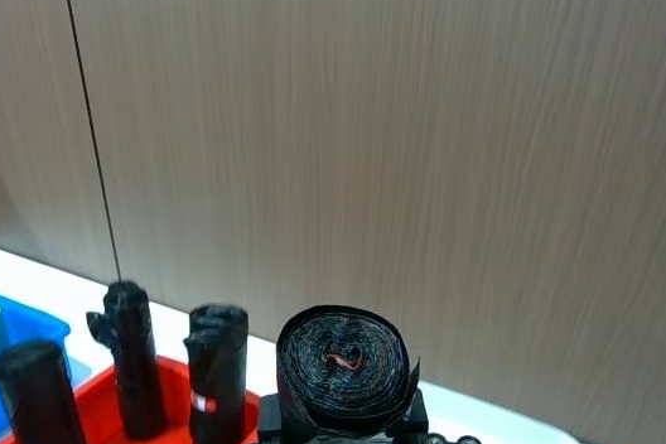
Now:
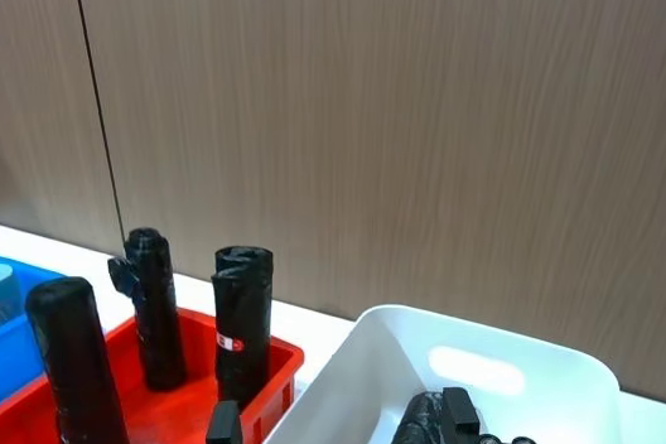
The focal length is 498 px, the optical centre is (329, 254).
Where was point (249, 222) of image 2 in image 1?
[238, 262]
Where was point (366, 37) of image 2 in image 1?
[352, 88]
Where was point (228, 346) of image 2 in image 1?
[201, 406]
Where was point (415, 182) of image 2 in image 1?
[402, 233]
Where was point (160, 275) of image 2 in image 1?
[139, 329]
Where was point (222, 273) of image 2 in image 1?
[195, 335]
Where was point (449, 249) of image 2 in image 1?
[436, 301]
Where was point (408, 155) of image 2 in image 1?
[394, 207]
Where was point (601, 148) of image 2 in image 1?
[589, 211]
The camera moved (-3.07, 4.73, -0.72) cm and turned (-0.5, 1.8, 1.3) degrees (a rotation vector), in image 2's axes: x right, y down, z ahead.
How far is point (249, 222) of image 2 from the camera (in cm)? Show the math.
In image 1: (238, 262)
Lens distortion: small
Corrected for the turn = (238, 262) rotated by (0.5, -1.8, -1.3) degrees = (222, 260)
Shift in y = 260 − 222 = 38 px
Pixels from centre = 260 − 254 = 6 px
Depth = (focal length × move down − pixels from centre × move ahead) ÷ shift = (498 × 4.73 − 6 × (-0.72)) ÷ 38 = (2355.54 − (-4.32)) ÷ 38 = 2359.86 ÷ 38 = 62.1 cm
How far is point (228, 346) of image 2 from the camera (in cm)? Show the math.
In image 1: (201, 406)
Lens distortion: small
Corrected for the turn = (201, 406) rotated by (0.5, -1.8, -1.3) degrees = (188, 406)
Shift in y = 406 − 346 = 60 px
Pixels from centre = 406 − 254 = 152 px
Depth = (focal length × move down − pixels from centre × move ahead) ÷ shift = (498 × 4.73 − 152 × (-0.72)) ÷ 60 = (2355.54 − (-109.44)) ÷ 60 = 2464.98 ÷ 60 = 41.1 cm
